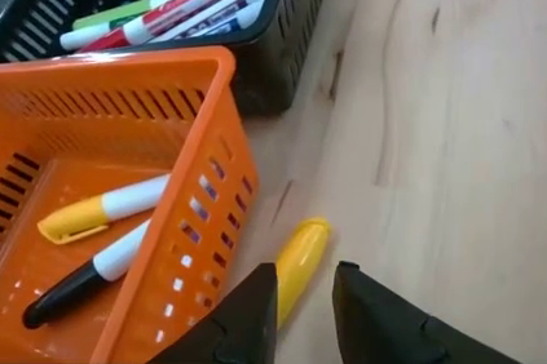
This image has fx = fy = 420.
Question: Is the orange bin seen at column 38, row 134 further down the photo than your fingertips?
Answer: no

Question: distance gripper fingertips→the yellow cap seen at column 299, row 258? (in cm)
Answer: 2.5

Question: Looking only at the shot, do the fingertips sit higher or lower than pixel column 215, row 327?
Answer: higher

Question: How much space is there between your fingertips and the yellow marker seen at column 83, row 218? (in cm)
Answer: 11.1

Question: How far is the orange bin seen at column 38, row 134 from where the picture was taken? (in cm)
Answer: 20.2

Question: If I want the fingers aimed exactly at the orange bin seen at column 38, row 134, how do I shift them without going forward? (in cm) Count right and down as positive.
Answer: [-12.3, -2.2]

